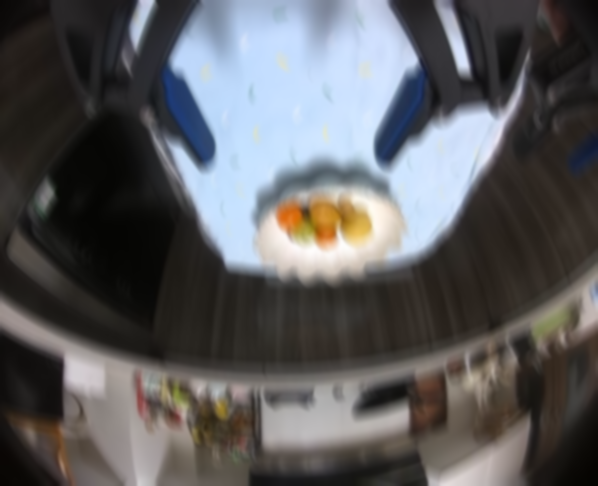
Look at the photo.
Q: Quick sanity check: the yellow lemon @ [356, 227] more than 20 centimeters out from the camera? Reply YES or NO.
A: YES
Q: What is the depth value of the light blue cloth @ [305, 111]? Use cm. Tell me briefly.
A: The depth is 27.4 centimeters.
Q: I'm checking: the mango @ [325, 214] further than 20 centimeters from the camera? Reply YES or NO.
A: YES
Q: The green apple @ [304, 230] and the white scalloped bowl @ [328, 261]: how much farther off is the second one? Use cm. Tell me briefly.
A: It's 11.5 centimeters deeper.
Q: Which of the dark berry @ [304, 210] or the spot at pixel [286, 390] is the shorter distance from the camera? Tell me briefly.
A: Looks like the dark berry @ [304, 210].
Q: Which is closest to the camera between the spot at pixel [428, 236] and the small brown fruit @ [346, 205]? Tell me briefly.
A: Pretty sure it's the small brown fruit @ [346, 205].
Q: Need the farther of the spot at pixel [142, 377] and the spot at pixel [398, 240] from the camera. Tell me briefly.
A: The more distant is the spot at pixel [142, 377].
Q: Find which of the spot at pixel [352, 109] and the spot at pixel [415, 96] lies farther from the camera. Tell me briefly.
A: Looks like the spot at pixel [352, 109].
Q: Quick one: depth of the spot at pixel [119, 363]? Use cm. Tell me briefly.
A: Looks like 39.6 centimeters.
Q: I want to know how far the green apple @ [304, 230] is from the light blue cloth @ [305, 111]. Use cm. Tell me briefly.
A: ~20.7 centimeters
